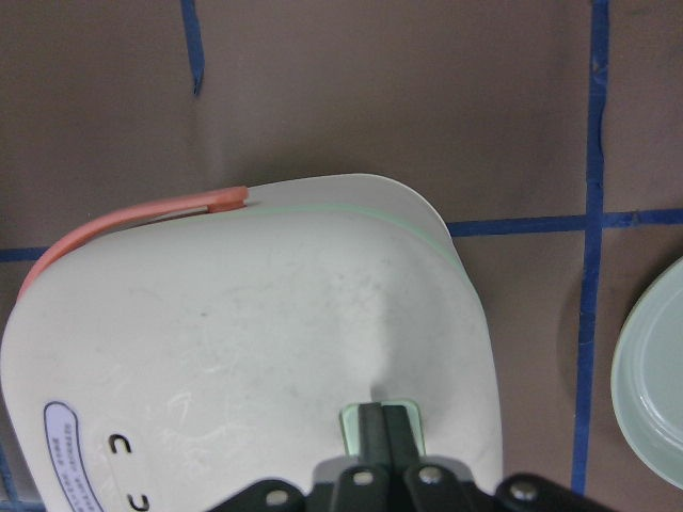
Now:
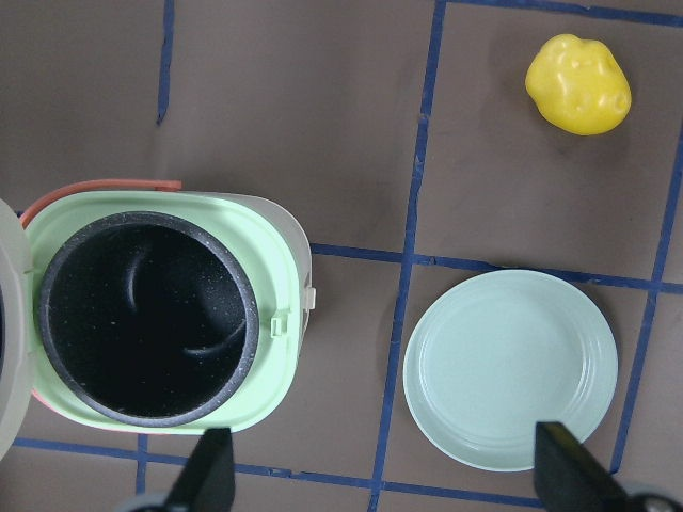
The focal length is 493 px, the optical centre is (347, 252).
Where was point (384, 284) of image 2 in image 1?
[561, 264]
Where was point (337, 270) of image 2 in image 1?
[487, 255]
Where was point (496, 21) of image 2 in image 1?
out of view
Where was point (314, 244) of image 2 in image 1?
[449, 225]
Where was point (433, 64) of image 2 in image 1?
out of view
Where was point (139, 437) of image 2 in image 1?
hidden
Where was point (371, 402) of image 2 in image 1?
[558, 427]
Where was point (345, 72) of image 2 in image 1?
out of view
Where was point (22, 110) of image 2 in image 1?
[21, 112]
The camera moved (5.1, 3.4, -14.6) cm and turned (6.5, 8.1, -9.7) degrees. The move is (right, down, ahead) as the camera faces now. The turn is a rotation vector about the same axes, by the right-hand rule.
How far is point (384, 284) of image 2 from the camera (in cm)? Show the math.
Match in image 1: (561, 264)
Lens distortion: small
Corrected for the turn = (561, 264) rotated by (-6.5, -8.1, 9.7) degrees = (475, 347)
Disparity in x = 475 - 384 = 91 px
Pixels from centre = 475 - 347 = 128 px
Depth = (focal length * move right - pixels from centre * move ahead) / disparity = (493 * 5.1 - 128 * (-14.6)) / 91 = (2514.3 - (-1868.8)) / 91 = 4383.1 / 91 = 48.2 cm
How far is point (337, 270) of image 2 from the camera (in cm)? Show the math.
Match in image 1: (487, 255)
Lens distortion: small
Corrected for the turn = (487, 255) rotated by (-6.5, -8.1, 9.7) degrees = (408, 327)
Disparity in x = 408 - 337 = 71 px
Pixels from centre = 408 - 347 = 61 px
Depth = (focal length * move right - pixels from centre * move ahead) / disparity = (493 * 5.1 - 61 * (-14.6)) / 71 = (2514.3 - (-890.6)) / 71 = 3404.9 / 71 = 48.0 cm
